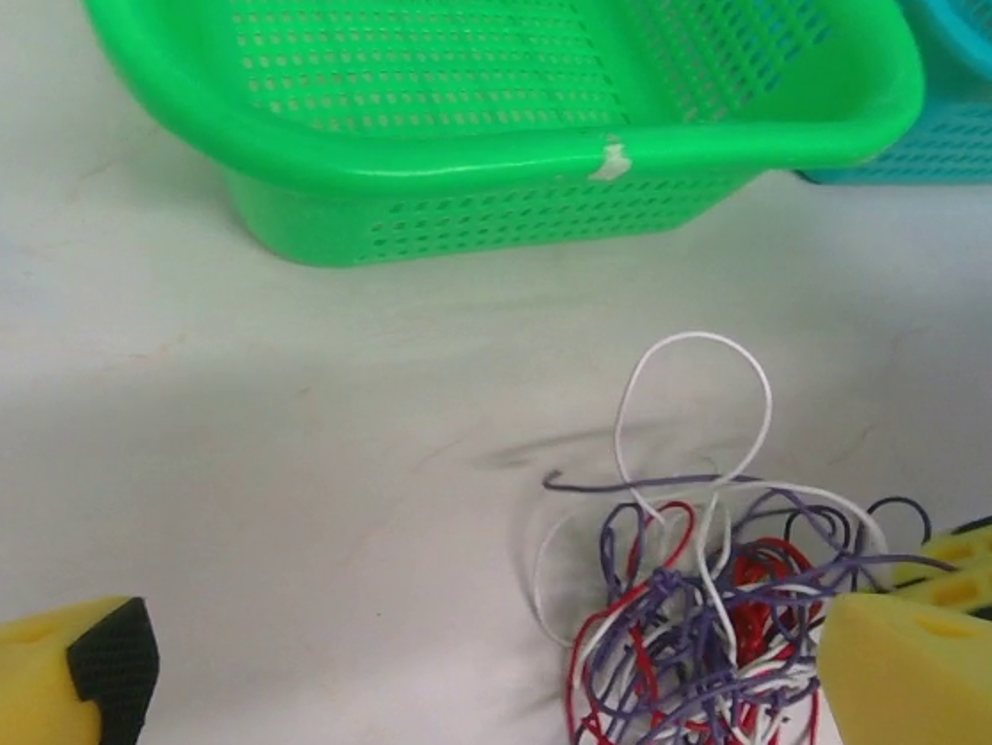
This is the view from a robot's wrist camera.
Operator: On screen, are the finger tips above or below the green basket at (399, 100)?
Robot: Below
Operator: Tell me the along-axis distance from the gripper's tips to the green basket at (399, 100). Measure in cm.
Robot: Around 23.7 centimetres
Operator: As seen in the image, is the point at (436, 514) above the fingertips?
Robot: Yes
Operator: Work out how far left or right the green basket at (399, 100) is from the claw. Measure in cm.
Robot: Left 3.4 centimetres
